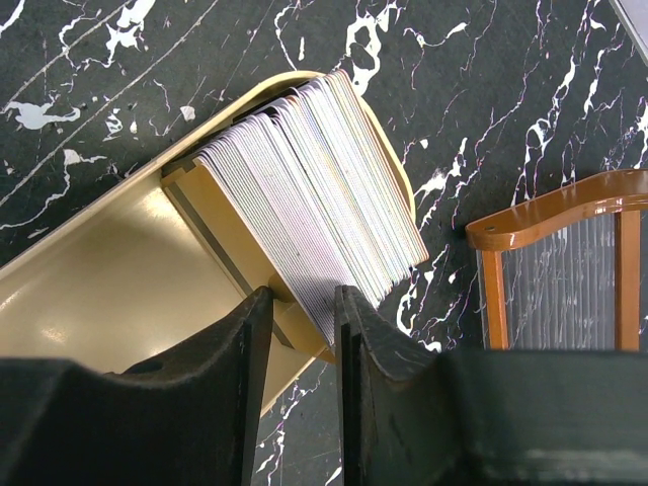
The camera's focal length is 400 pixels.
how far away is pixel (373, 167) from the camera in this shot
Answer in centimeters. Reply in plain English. Pixel (373, 167) lies at roughly 15.0 cm from the camera.
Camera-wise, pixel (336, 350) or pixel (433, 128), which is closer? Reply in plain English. Between pixel (336, 350) and pixel (433, 128), the one that comes first in depth is pixel (336, 350).
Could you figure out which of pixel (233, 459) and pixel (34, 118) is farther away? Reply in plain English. Of pixel (233, 459) and pixel (34, 118), the one sitting further away is pixel (34, 118).
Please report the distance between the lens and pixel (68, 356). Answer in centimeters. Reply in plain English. The range from the camera to pixel (68, 356) is 15.8 cm.
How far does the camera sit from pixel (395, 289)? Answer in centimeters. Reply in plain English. The camera's distance to pixel (395, 289) comes out to 24.2 cm.
